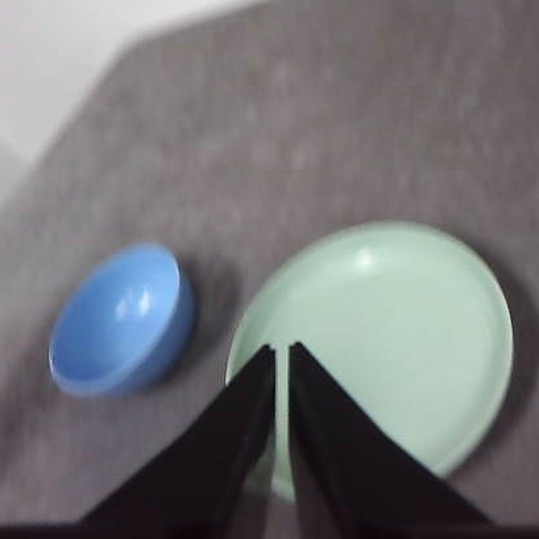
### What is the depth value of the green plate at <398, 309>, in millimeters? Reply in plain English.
Relative to the camera, the green plate at <398, 309> sits at a depth of 421 millimeters.

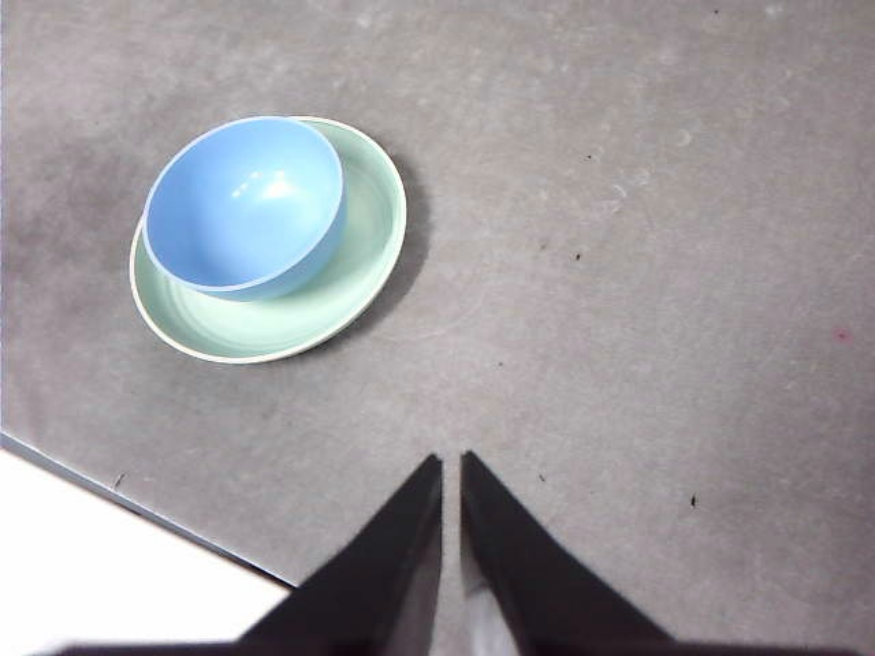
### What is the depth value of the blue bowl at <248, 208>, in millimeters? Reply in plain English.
Relative to the camera, the blue bowl at <248, 208> sits at a depth of 451 millimeters.

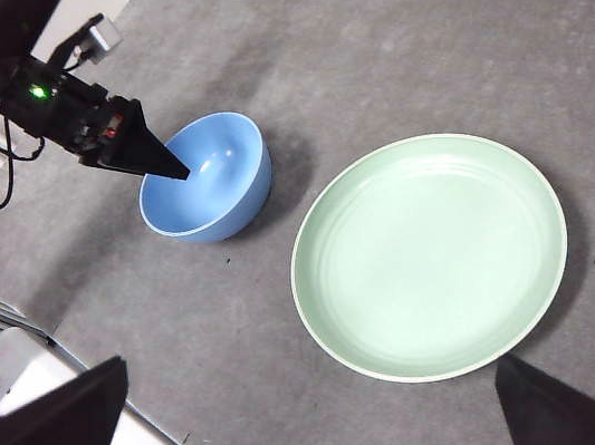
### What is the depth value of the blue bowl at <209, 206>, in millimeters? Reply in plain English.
Relative to the camera, the blue bowl at <209, 206> sits at a depth of 507 millimeters.

